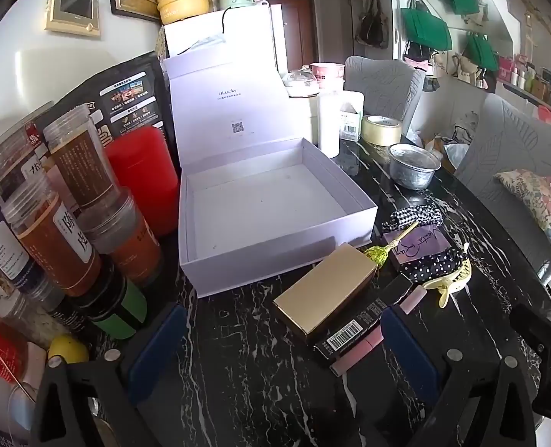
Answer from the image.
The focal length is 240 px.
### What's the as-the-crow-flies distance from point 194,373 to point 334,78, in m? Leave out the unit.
0.624

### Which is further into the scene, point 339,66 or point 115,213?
point 339,66

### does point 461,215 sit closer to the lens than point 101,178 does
no

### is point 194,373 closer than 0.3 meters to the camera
yes

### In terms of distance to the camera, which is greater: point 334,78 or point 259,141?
point 334,78

